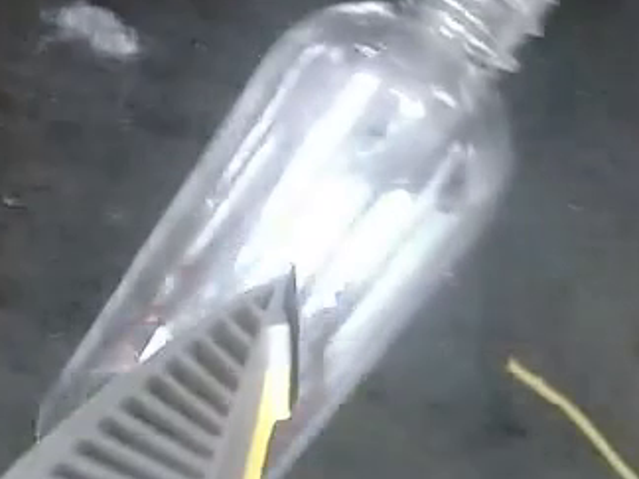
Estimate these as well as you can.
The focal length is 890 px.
depth reading for the point at <190, 387>: 0.106 m
the point at <618, 373> camera depth: 0.188 m
the point at <144, 422>-to-point at <52, 345> depth gap: 0.090 m
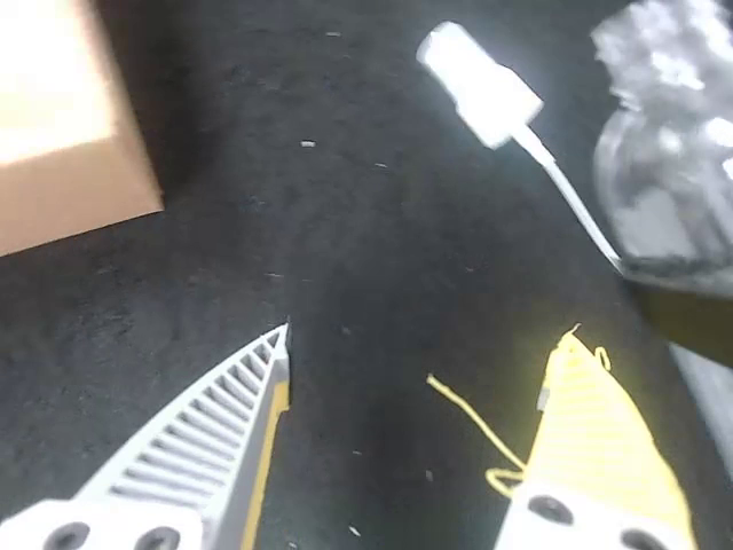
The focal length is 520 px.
depth reading for the point at <337, 330>: 0.170 m
the point at <333, 344> camera depth: 0.169 m
